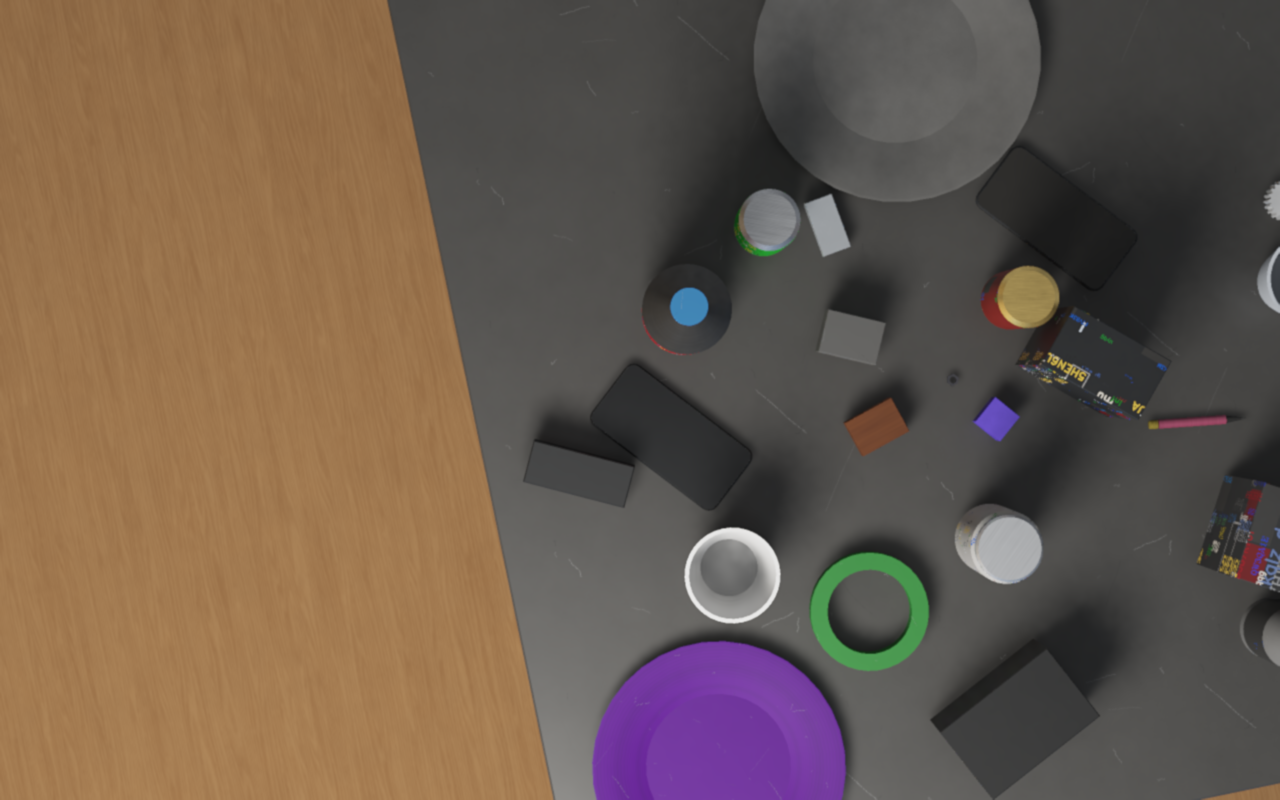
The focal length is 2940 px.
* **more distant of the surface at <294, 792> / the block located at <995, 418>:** The surface at <294, 792>.
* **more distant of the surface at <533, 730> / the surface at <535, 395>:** The surface at <533, 730>.
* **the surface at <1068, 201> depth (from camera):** 2.7 m.
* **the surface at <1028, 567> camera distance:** 2.5 m.
